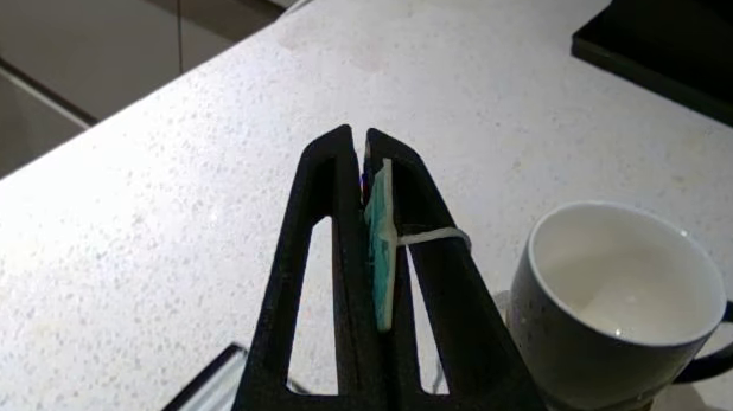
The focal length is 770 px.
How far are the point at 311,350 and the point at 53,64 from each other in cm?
90.4

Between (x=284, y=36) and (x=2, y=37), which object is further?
(x=2, y=37)

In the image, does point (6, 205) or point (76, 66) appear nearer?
point (6, 205)

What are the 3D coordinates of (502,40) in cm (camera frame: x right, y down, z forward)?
(11.8, -14.6, 69.9)

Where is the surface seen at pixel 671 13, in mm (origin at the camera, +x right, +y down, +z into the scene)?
(244, -155, 645)

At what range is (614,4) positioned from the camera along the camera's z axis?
669 millimetres

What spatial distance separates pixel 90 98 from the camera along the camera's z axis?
3.721 feet

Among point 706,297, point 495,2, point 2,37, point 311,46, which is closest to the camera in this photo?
point 706,297

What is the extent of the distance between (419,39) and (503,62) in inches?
2.94

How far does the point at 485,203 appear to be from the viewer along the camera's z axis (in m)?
0.54

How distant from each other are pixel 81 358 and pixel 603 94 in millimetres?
464

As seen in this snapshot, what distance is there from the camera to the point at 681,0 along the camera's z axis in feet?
2.08

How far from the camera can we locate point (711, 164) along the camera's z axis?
60.7 cm

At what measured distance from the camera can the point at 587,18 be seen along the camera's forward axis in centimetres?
74.6

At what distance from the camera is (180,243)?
0.47m

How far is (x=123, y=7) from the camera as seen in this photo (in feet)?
3.18

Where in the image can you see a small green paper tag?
(381, 257)

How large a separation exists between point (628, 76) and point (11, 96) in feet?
3.39
